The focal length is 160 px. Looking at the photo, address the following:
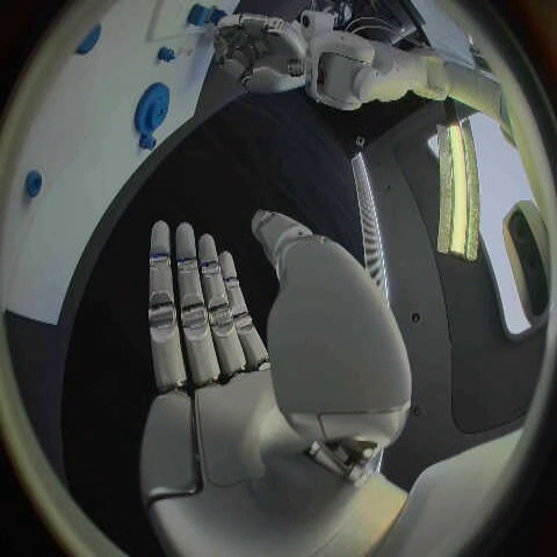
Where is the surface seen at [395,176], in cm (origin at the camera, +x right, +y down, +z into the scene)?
(156.6, -104.9, 148.7)

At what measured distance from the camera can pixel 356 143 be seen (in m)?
2.02

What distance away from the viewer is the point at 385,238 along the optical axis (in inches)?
60.32

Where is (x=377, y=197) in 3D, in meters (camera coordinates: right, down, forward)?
(1.389, -0.862, 1.708)

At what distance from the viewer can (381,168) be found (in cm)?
169.5

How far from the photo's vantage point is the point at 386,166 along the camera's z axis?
1613 mm

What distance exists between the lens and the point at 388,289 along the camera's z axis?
4.573 feet

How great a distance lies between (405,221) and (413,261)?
40.5cm

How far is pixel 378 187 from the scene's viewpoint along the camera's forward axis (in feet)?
5.60

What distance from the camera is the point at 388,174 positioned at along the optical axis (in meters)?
1.59

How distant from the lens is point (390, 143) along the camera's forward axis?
61.78 inches

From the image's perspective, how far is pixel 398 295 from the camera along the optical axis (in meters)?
1.27

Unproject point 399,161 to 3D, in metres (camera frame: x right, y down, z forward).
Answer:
(1.657, -1.228, 1.429)
